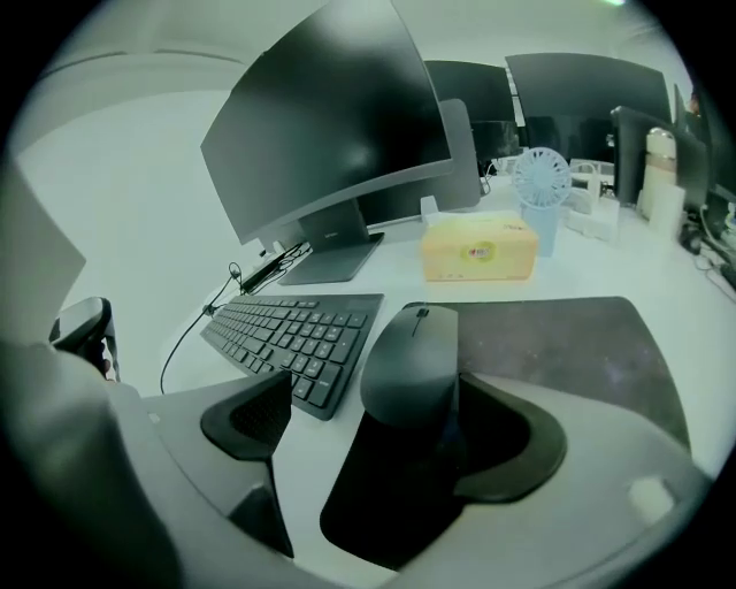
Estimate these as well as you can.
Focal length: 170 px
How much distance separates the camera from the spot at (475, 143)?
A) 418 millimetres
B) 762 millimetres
A
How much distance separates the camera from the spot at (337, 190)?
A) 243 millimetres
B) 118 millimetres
A
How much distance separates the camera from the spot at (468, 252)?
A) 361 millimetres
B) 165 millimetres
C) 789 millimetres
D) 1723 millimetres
B
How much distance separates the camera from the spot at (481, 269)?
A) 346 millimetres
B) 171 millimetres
B
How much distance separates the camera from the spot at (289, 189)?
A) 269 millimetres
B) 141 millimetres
A
